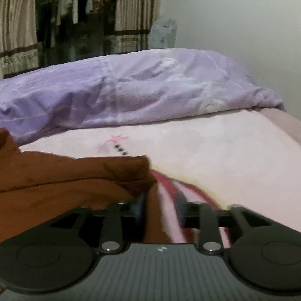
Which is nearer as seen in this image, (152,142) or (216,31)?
(152,142)

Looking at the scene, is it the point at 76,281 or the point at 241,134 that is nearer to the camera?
the point at 76,281

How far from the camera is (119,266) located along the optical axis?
46 millimetres

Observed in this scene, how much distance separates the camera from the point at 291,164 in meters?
0.210

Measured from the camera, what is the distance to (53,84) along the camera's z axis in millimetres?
351

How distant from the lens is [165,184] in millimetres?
192

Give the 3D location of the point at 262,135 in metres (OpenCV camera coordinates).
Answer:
(0.210, -0.029, 0.275)

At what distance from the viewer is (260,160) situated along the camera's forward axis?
22.1cm

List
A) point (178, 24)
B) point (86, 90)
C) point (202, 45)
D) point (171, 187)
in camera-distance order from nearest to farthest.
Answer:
1. point (171, 187)
2. point (86, 90)
3. point (202, 45)
4. point (178, 24)

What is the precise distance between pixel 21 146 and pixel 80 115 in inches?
5.33

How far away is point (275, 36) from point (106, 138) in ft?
3.791

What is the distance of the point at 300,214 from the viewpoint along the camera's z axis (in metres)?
0.137

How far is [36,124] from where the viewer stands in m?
0.282

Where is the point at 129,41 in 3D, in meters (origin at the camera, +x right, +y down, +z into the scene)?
(-0.319, -1.493, 2.028)

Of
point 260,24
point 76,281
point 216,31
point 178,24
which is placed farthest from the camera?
point 178,24

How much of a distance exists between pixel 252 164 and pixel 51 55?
3.369 m

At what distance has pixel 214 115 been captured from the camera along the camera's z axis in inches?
13.26

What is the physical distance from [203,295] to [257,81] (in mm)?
1259

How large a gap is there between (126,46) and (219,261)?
251.2 cm

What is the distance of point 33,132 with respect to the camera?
0.280 meters

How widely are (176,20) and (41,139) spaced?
2171 mm

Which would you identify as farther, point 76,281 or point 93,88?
point 93,88

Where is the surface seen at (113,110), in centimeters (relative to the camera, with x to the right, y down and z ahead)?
(-6.9, -7.5, 31.5)
